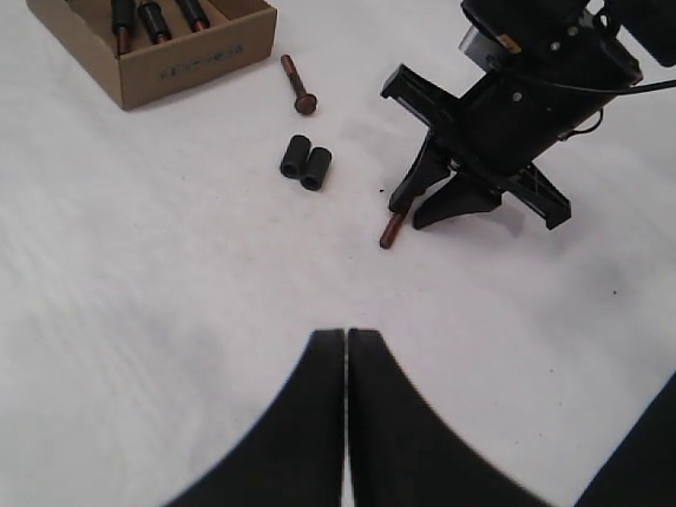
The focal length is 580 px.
- measured depth of the surface at (441, 138): 15.8 in.
- line length the surface at (182, 83) to the surface at (182, 157): 3.0 in.
- the surface at (182, 83) depth: 19.1 in.
